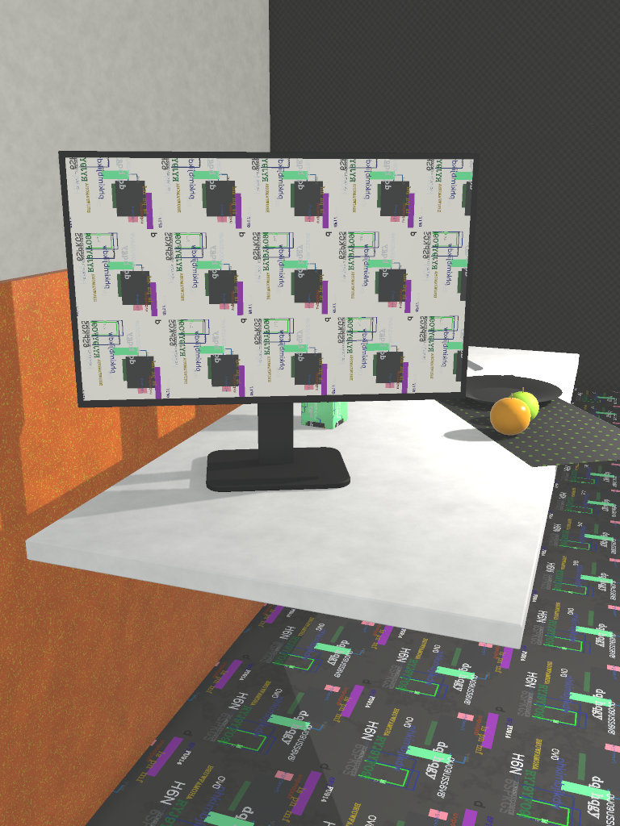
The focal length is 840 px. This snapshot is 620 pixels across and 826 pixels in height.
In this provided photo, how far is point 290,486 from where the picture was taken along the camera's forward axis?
4.100ft

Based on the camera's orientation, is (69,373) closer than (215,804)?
Yes

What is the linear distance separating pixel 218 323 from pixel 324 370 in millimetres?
178

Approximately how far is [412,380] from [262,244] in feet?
1.03

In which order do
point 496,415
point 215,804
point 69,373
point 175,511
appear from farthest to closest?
point 215,804
point 496,415
point 69,373
point 175,511

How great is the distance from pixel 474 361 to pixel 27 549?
4.088 ft

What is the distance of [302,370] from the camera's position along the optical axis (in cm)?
128.5

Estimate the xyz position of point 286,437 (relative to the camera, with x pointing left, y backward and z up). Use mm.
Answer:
(36, -1323, -39)

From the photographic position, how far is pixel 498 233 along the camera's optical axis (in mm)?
4680

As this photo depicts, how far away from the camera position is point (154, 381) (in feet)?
4.16

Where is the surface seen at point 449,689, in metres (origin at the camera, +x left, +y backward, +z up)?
(-0.324, -1.944, -0.643)

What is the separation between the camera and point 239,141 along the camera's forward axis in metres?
5.04

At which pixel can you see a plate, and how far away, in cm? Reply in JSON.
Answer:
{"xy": [507, 385], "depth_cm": 183.4}

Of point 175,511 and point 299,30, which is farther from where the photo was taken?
point 299,30

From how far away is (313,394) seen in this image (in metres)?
1.30

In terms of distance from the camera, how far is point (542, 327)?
4.68 metres

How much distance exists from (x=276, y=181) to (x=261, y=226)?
0.218 ft

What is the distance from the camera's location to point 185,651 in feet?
6.13
